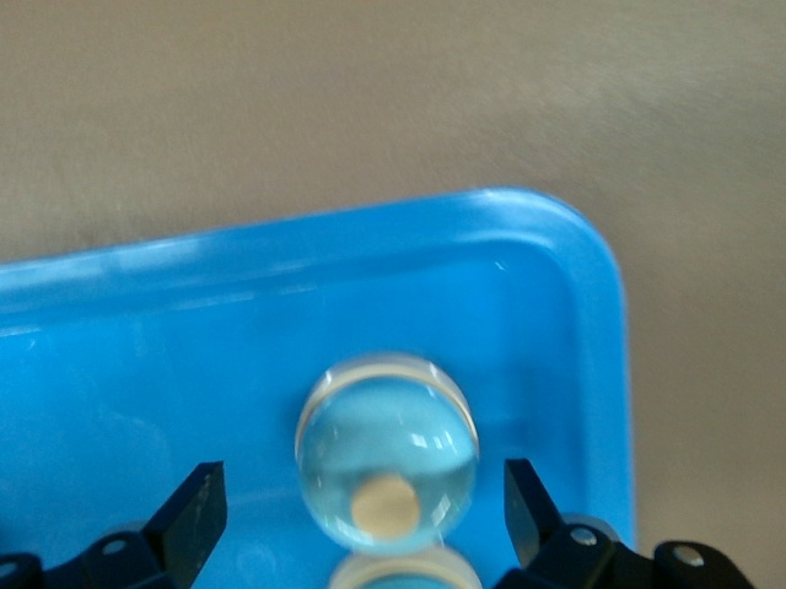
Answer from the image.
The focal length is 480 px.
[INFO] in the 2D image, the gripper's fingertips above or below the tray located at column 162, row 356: below
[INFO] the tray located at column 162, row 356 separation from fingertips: 8.3 centimeters
